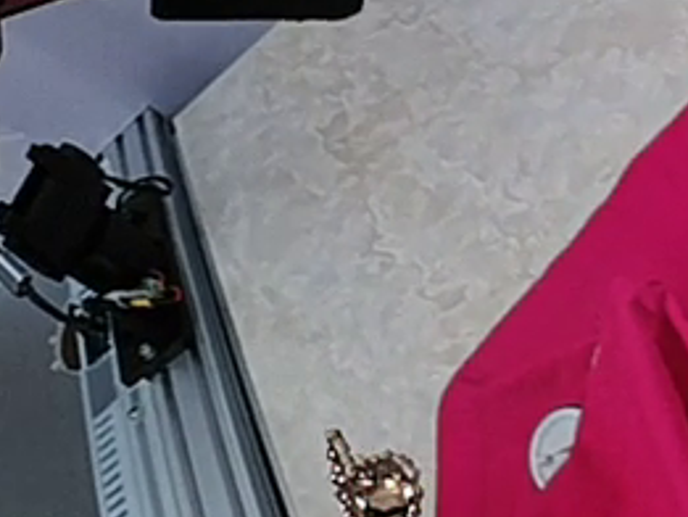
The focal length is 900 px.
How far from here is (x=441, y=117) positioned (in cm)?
59.3

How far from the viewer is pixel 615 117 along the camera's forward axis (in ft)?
1.635

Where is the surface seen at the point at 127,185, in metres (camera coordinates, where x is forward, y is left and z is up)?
(0.735, 0.180, 0.058)

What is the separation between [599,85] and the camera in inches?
20.33

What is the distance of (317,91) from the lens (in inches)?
27.47

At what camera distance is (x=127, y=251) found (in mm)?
672

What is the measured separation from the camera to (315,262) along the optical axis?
1.965 ft

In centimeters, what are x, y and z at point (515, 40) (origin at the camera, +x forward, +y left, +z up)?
(58.4, -11.5, 14.5)

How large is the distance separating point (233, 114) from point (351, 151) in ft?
0.545

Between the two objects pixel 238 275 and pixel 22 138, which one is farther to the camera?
pixel 22 138

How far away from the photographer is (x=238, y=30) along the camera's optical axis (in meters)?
0.833

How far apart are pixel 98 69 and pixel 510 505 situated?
23.42 inches

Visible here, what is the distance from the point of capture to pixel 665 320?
0.335 meters

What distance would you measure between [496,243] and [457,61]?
0.539ft

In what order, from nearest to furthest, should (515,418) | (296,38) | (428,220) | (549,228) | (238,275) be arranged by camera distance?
(515,418) < (549,228) < (428,220) < (238,275) < (296,38)

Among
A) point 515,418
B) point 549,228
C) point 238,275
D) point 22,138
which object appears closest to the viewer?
point 515,418

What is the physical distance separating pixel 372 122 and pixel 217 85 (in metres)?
0.223

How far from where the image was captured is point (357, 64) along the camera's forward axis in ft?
2.247

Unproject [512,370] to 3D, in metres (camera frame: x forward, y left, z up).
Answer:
(0.453, -0.085, -0.058)

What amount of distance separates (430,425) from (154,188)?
35.9 cm

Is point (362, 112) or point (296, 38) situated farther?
point (296, 38)

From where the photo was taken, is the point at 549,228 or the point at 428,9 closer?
the point at 549,228

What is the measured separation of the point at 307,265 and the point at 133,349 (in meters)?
0.159
